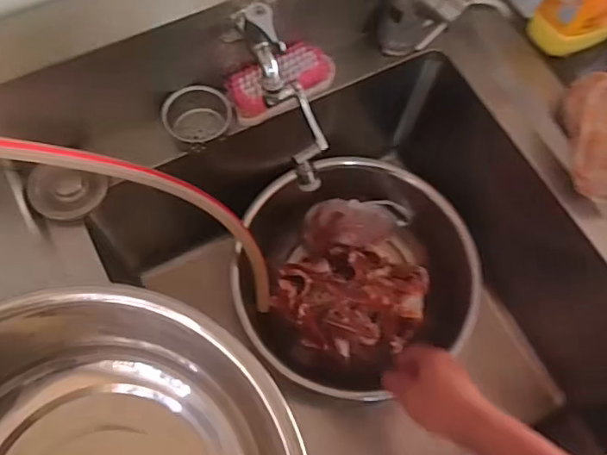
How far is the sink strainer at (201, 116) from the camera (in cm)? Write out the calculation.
Endpoints: (160, 116), (233, 116)
Real size ≈ 8.7 cm
Size in pixels = 233 - 160 = 73 px
Focal length ≈ 530 px
Depth = focal length × real size / size in pixels = 530 × 8.7 / 73 = 63.2 cm
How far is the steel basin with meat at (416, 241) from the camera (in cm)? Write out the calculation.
Endpoints: (230, 279), (482, 279)
Real size ≈ 38.4 cm
Size in pixels = 482 - 230 = 252 px
Depth = focal length × real size / size in pixels = 530 × 38.4 / 252 = 80.8 cm
